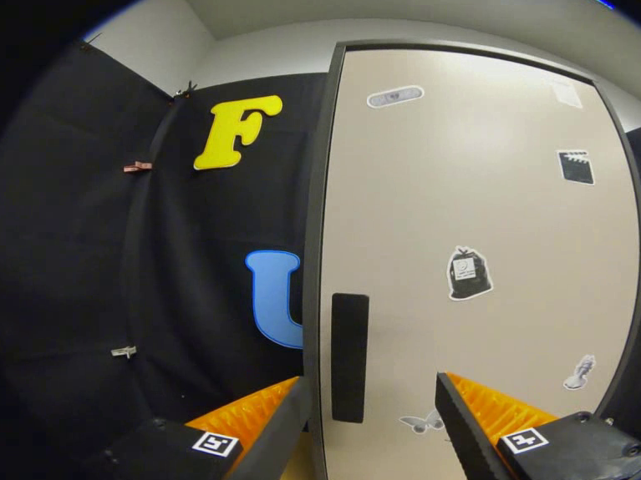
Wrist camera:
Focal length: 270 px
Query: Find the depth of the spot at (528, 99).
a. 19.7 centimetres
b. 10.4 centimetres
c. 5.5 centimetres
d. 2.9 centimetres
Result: a
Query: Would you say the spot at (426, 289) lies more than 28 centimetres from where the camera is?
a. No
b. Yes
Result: a
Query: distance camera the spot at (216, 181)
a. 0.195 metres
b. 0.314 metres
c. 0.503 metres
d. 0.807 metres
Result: d
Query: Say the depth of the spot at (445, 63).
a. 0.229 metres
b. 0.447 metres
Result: a
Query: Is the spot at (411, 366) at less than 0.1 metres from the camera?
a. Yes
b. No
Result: b
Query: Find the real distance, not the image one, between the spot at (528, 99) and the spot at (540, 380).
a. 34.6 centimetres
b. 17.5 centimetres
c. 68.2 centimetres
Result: a
